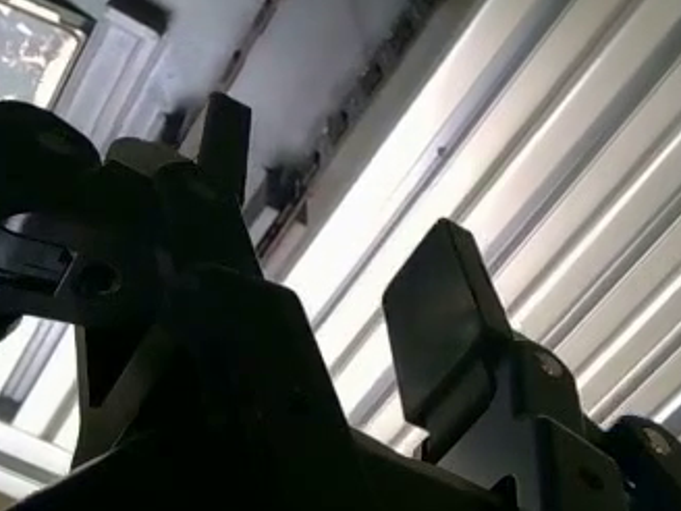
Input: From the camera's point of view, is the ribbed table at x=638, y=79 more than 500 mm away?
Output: no
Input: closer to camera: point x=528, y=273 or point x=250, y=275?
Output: point x=250, y=275
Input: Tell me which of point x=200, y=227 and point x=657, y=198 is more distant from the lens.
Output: point x=657, y=198
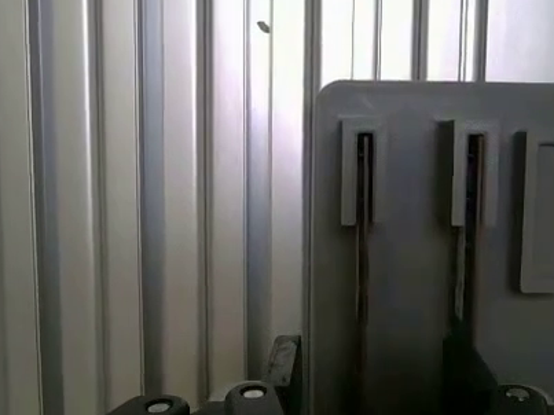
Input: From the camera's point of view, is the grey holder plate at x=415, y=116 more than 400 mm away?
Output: no
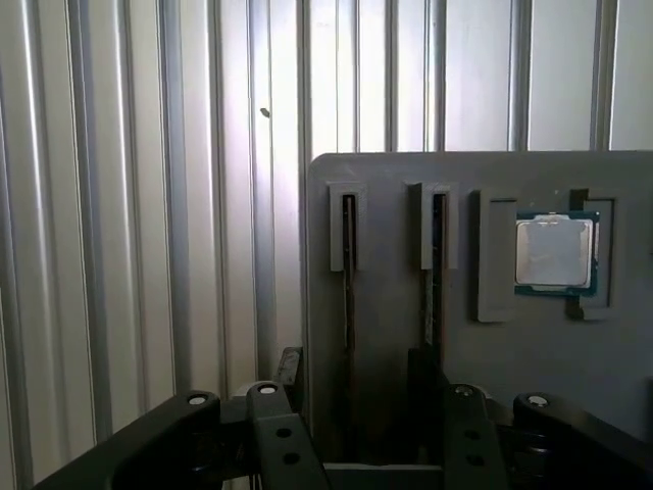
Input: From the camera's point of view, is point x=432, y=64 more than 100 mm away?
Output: yes
